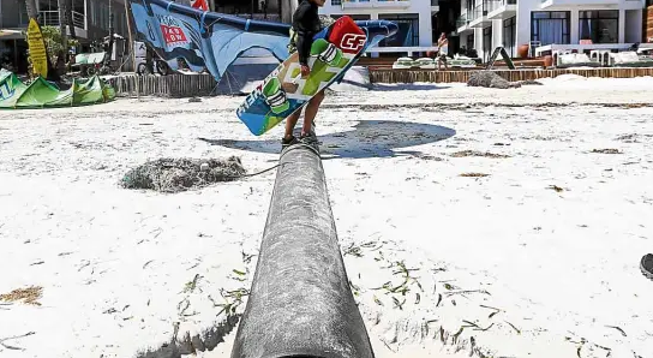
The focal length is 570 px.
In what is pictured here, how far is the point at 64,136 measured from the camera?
753 centimetres

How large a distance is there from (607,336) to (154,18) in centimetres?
898

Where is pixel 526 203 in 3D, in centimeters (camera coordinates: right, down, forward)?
(128, 16, 373)

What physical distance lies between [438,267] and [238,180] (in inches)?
88.7

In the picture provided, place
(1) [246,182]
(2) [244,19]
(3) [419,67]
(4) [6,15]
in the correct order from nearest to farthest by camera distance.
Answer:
1. (1) [246,182]
2. (2) [244,19]
3. (3) [419,67]
4. (4) [6,15]

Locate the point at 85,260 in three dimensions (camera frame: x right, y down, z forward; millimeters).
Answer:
(-1202, 404, 2776)

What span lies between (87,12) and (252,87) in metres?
22.1

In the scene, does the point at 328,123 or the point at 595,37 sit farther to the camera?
the point at 595,37

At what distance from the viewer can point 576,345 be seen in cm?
201

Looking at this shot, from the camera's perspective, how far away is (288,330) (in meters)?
1.62

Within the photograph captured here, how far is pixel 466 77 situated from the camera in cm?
1952

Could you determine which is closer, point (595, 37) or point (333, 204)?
point (333, 204)

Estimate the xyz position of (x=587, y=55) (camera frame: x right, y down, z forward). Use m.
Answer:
(12.01, -5.69, 26.64)

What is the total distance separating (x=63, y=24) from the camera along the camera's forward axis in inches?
861

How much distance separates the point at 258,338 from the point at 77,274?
1.35 m

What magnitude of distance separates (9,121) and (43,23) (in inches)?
1056

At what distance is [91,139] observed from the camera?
7.15 metres

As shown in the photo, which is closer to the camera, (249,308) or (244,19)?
(249,308)

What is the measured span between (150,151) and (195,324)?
436 cm

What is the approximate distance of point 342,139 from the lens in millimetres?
6861

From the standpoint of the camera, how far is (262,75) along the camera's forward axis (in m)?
15.9

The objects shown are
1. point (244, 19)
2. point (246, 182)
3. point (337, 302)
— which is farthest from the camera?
point (244, 19)

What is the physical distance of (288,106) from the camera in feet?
19.4
